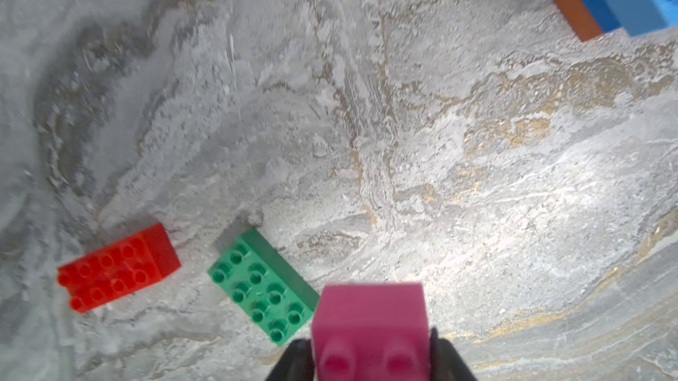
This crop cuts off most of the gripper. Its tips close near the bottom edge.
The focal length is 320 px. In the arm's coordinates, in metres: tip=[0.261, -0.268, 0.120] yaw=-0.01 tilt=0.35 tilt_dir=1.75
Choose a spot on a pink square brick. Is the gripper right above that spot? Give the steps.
Pink square brick: at (371, 337)
Going straight down, the gripper lands at: (372, 359)
Gap right in the picture: about 0.001 m
Gap up in the picture: about 0.013 m
Picture right, in the arm's axes = (cos(yaw), sin(yaw)) = (cos(-0.01), sin(-0.01)) = (1.000, -0.010)
Picture up, in the arm's axes = (-sin(yaw), cos(yaw)) = (0.010, 1.000)
Move = gap right * picture right + gap up * picture up = 0.001 * (1.000, -0.010) + 0.013 * (0.010, 1.000) = (0.001, 0.013) m
Target = tip + move = (0.261, -0.268) + (0.001, 0.013) = (0.262, -0.255) m
Distance to move = sqrt(0.001^2 + 0.013^2) = 0.013 m
Lined up (within 0.02 m)? 0.013 < 0.02, so yes
